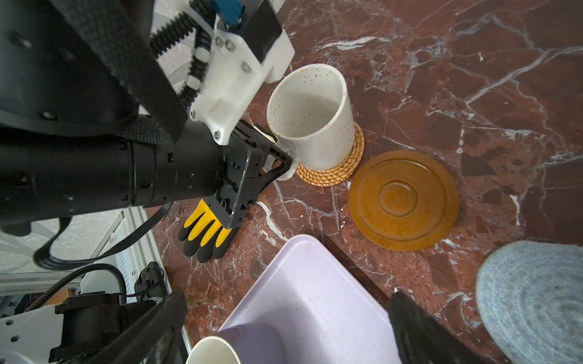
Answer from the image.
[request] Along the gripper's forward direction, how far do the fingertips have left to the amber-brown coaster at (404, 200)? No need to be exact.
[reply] 14 centimetres
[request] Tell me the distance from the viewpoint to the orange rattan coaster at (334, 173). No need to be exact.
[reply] 28 centimetres
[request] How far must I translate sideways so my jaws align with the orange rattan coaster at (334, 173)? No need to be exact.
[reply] 7 centimetres to the right
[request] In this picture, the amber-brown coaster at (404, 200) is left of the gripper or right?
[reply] Right
